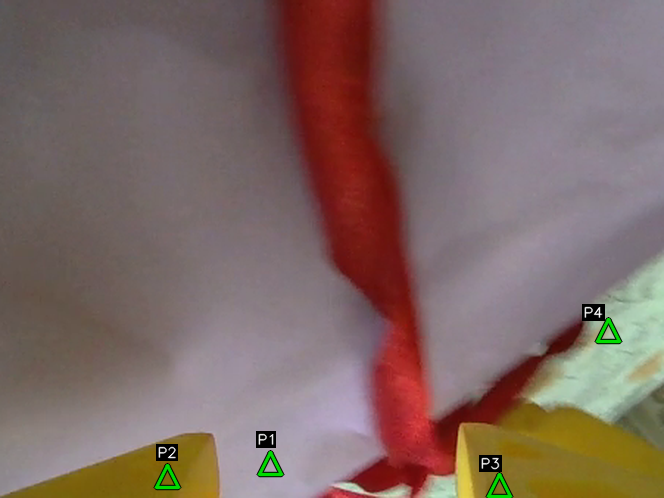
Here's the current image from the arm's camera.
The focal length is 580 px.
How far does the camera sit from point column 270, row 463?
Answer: About 142 millimetres.
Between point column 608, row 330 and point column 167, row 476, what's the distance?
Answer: About 295 millimetres.
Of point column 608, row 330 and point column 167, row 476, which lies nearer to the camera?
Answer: Point column 167, row 476.
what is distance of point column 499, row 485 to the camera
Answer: About 71 millimetres.
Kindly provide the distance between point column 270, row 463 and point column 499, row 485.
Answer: About 84 millimetres.
